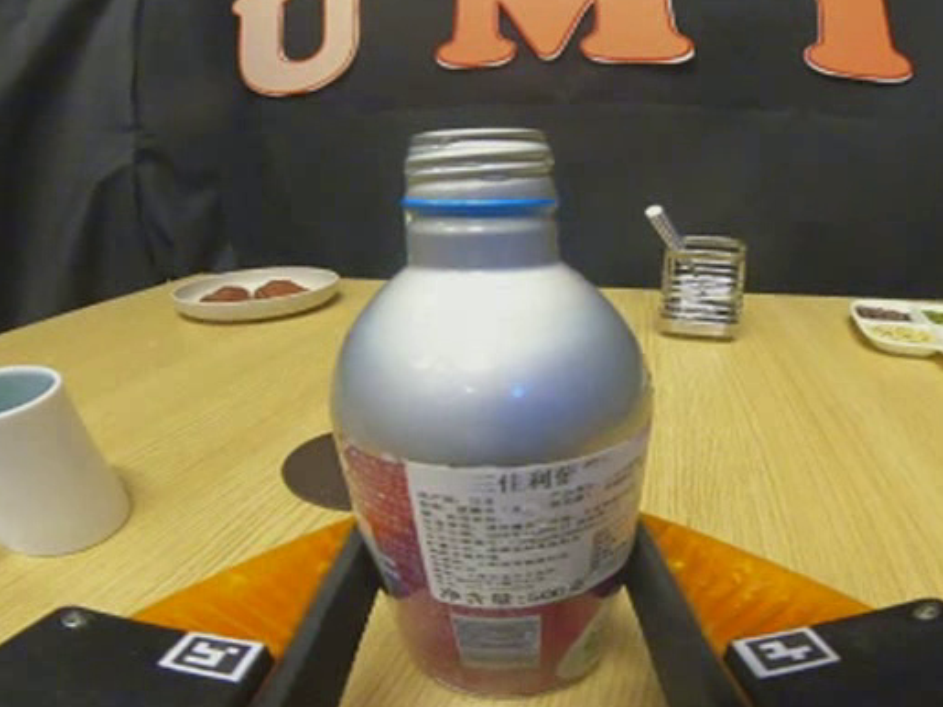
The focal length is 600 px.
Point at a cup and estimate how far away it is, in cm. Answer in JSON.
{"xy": [15, 447], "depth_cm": 18.3}
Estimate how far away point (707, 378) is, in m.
0.46
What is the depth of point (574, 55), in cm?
81.4
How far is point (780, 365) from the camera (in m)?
0.47
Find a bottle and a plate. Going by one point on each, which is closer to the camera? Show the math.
Bottle: at (495, 389), depth ≈ 9.9 cm
Plate: at (226, 310), depth ≈ 63.2 cm
Compare the depths: 9.9 < 63.2
Closer: bottle
